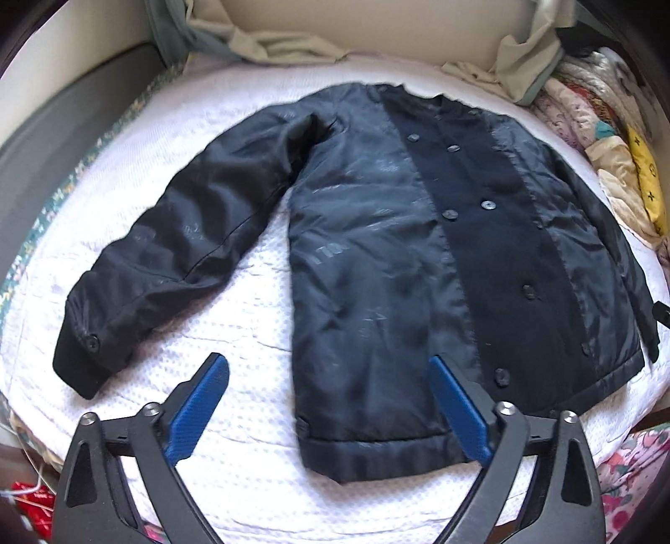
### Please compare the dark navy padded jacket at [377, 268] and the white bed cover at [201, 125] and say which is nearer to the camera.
the dark navy padded jacket

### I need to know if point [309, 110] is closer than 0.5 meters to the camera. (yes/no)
yes

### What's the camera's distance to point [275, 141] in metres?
0.256 meters

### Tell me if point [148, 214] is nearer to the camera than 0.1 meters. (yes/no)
no

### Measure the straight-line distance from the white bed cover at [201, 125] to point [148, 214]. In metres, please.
0.313 meters

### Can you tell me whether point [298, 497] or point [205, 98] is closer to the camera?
point [298, 497]

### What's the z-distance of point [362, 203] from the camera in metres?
0.247 meters

